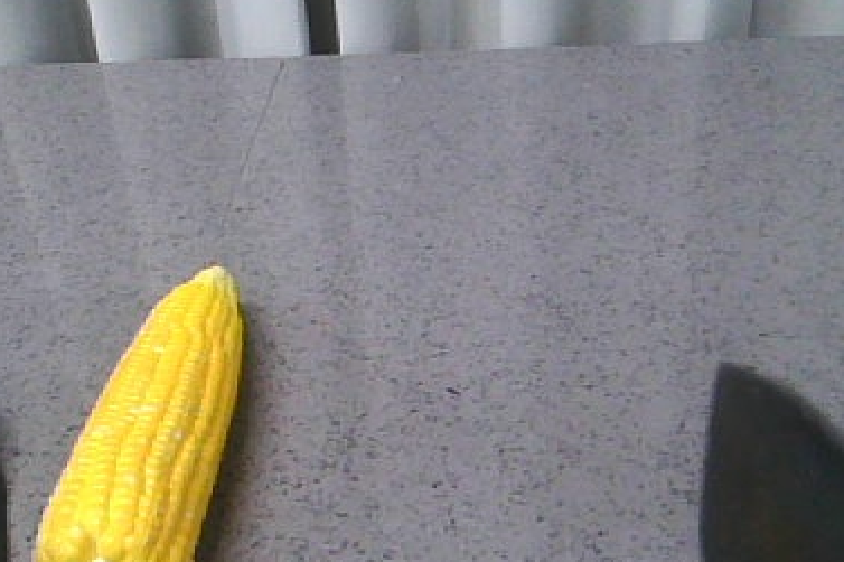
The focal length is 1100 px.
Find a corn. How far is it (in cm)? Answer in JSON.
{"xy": [119, 527], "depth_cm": 34.0}
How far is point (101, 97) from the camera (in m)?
0.741
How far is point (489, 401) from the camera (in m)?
0.443
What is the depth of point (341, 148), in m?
0.648
